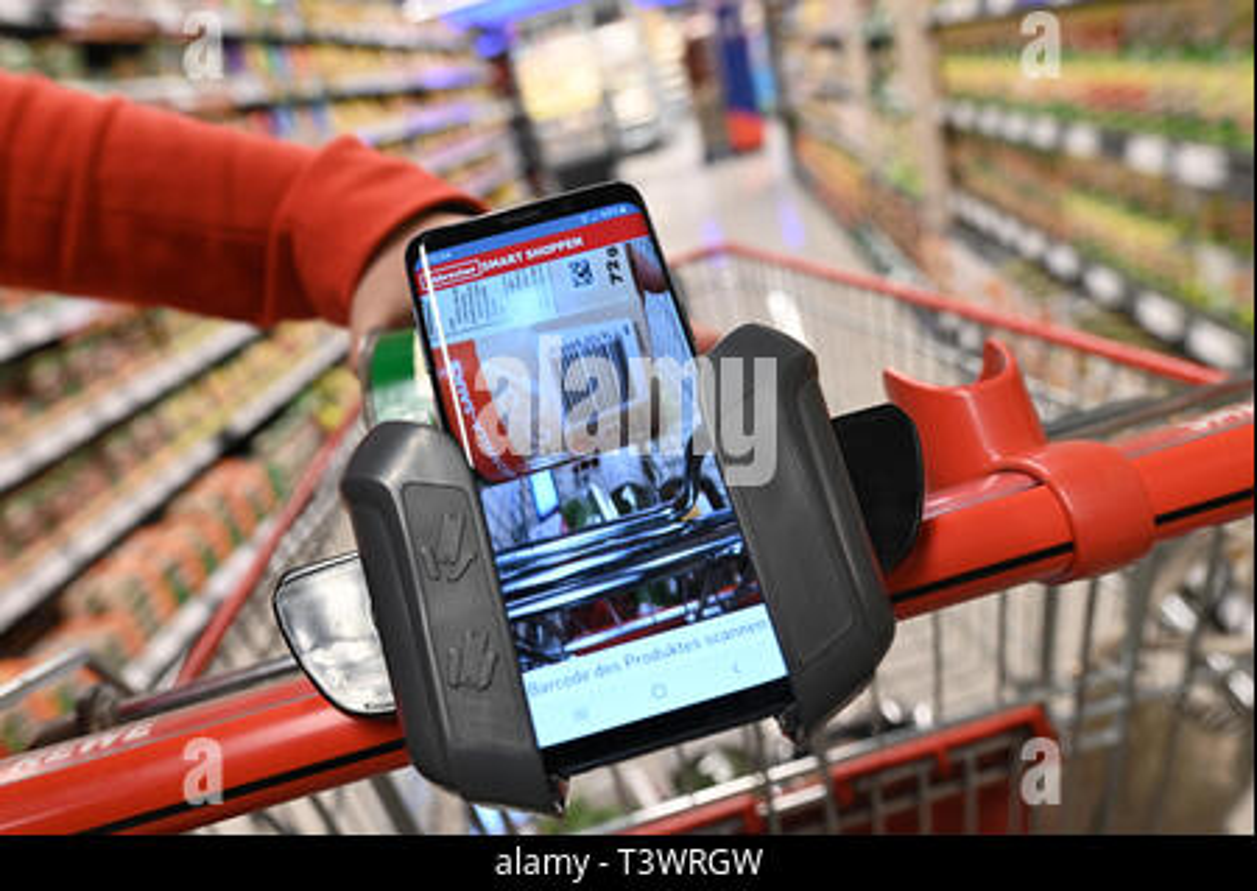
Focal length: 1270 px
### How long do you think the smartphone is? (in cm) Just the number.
14.8

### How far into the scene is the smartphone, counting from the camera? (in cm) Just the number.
34.1

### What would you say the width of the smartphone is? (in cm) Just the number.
5.8

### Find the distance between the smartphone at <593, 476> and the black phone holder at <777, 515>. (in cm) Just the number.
5.0

